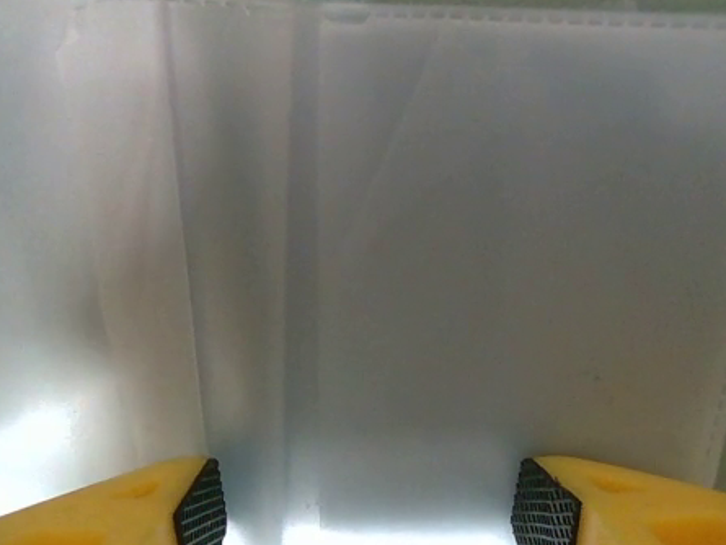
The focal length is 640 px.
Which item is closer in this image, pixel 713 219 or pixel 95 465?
pixel 713 219

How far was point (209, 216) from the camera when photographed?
0.267 ft

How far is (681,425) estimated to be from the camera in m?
0.084

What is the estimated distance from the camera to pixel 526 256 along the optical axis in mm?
78

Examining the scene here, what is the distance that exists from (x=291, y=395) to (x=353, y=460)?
1.3 centimetres

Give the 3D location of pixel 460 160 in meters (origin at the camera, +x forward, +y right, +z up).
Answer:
(0.074, 0.011, 0.013)

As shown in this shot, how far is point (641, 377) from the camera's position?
0.268 feet

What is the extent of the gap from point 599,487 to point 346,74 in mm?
58

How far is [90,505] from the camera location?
76 mm

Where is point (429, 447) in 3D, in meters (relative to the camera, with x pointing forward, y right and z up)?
(0.089, 0.009, -0.024)

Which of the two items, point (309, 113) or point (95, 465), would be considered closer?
point (309, 113)

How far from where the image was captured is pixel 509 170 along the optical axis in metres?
0.074

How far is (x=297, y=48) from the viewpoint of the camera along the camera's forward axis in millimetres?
72

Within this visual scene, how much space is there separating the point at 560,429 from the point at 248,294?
4.5 centimetres

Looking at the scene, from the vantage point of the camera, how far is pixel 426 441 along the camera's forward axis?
3.48 inches

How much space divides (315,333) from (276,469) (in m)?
0.023

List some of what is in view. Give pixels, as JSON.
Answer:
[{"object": "clear sleeves", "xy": [544, 256]}]
